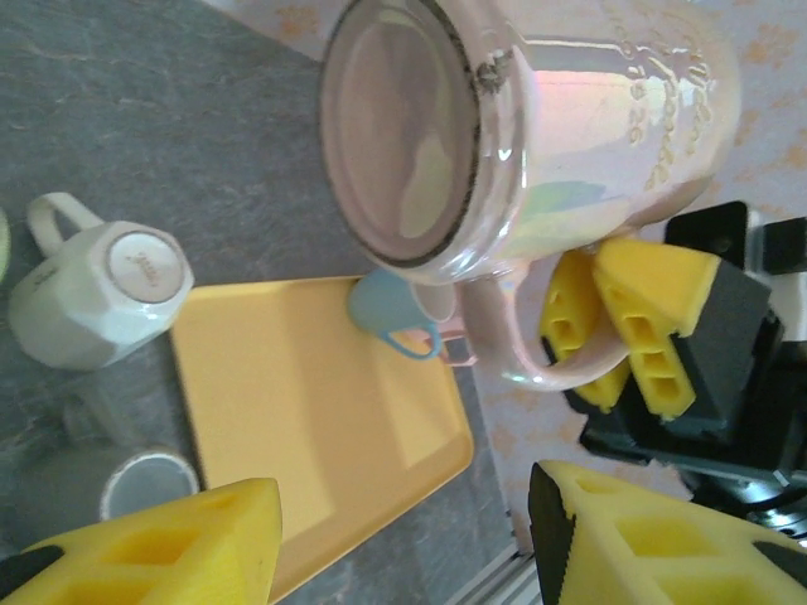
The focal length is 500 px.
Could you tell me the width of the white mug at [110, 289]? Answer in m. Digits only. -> 0.087
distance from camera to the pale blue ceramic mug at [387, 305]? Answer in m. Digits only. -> 0.535
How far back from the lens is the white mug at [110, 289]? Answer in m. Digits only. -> 0.273
